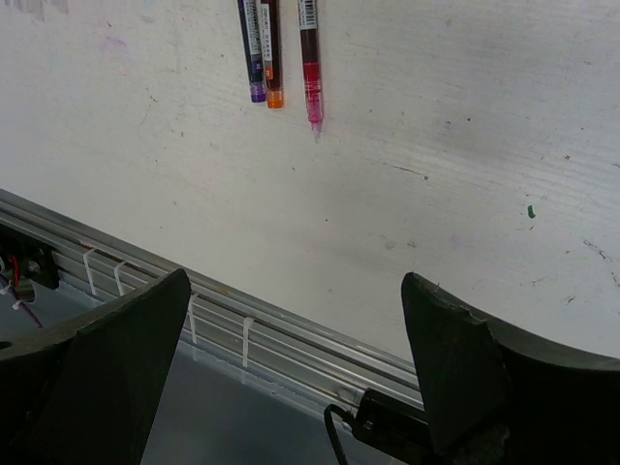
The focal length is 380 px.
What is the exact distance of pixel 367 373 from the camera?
34.1 cm

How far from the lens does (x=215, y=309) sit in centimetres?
38.8

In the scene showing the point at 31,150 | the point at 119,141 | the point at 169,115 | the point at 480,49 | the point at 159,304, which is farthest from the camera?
the point at 31,150

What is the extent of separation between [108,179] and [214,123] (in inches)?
5.69

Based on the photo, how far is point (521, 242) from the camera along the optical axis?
227mm

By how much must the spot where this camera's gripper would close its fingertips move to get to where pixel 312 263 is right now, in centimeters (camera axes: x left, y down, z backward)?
(-0.8, 0.4, -15.2)

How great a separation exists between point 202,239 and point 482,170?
234 millimetres

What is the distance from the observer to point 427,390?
0.12 meters

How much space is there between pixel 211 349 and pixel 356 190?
26.9 centimetres

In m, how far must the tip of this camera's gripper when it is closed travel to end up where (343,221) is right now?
0.13

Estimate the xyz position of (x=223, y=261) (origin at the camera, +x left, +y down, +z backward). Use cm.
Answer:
(7.8, 2.1, -34.2)

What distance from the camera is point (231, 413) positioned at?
0.47 metres

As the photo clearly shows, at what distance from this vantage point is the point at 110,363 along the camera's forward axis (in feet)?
0.31

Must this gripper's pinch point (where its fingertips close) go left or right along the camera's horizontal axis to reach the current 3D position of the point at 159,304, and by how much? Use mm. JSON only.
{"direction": "left", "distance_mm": 43}

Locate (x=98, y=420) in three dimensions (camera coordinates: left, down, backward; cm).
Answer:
(5.0, 4.3, -8.8)

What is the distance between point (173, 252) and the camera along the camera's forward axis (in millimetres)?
364

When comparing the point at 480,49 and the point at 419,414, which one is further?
the point at 419,414

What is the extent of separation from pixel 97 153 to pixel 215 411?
340 millimetres

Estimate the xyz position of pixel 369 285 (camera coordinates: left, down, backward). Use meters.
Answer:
(-0.045, 0.036, -0.288)

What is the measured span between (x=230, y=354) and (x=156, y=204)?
179 mm

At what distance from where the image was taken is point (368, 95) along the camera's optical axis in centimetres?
22.2

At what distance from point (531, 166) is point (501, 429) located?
0.17 m

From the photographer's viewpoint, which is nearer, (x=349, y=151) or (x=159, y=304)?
(x=159, y=304)

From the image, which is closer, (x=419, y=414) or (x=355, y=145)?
(x=355, y=145)

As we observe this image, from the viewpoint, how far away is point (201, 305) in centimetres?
39.5

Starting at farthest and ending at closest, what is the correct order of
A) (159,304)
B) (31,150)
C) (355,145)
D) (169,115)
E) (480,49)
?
(31,150)
(169,115)
(355,145)
(480,49)
(159,304)

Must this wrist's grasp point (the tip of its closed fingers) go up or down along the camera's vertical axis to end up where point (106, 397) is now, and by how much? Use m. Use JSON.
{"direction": "down", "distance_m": 0.022}
